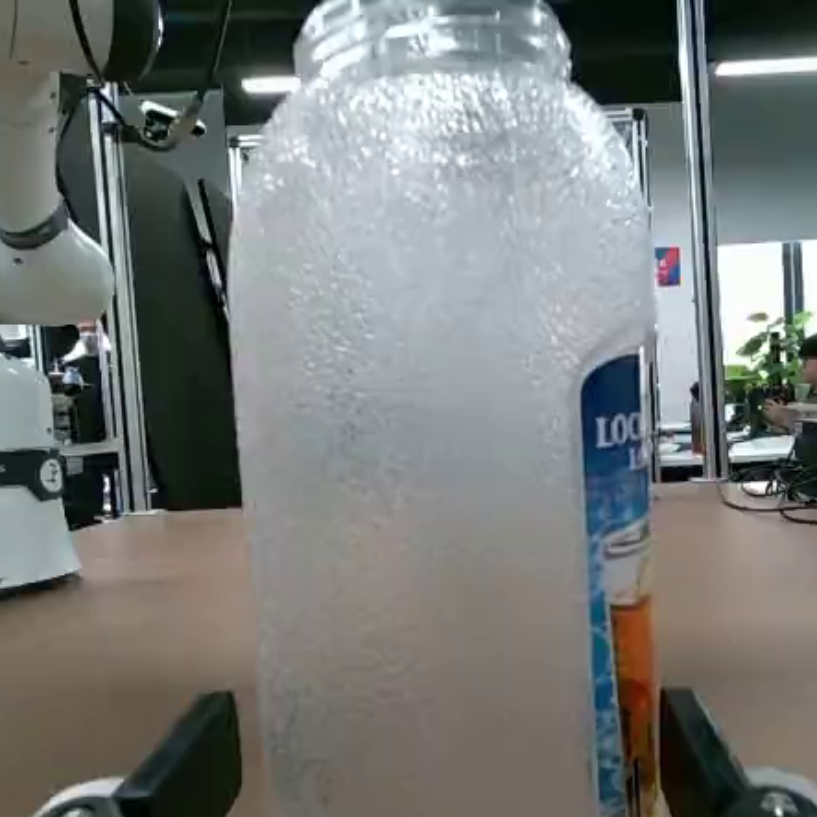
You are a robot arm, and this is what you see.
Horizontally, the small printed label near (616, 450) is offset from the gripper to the right.
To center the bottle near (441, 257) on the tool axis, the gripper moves 0.0 centimeters left and 8.9 centimeters up.
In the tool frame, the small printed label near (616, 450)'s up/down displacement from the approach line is 5.7 centimeters up.
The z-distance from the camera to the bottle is 11.7 centimeters.
